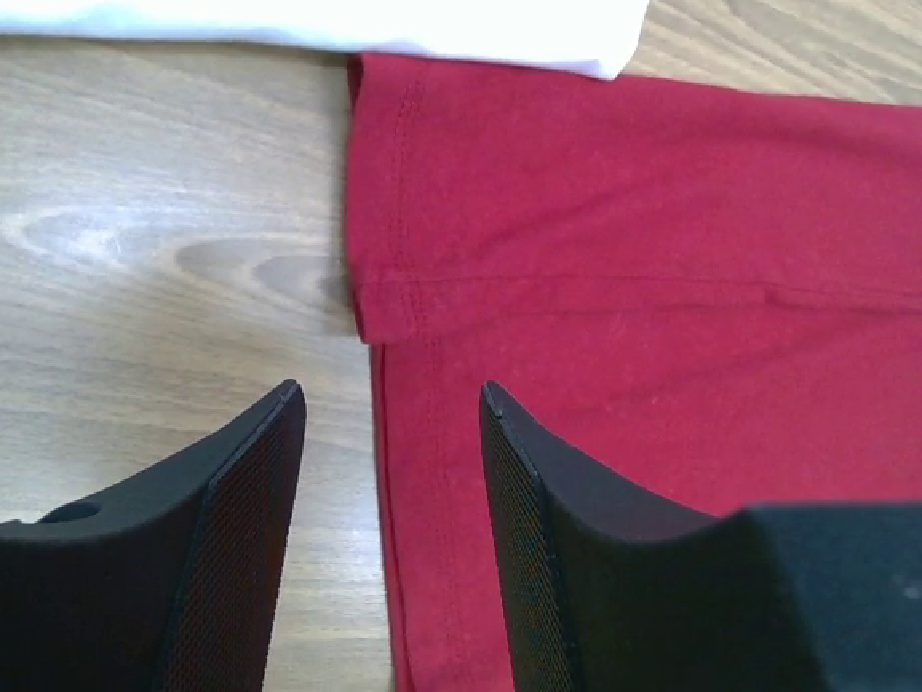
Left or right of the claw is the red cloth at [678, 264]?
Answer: That's right.
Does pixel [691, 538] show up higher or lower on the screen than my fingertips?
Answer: Pixel [691, 538] is lower in the picture.
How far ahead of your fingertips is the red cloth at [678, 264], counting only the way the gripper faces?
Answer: 11.3 cm ahead.
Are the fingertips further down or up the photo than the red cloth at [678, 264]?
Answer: The fingertips are further down in the photo.
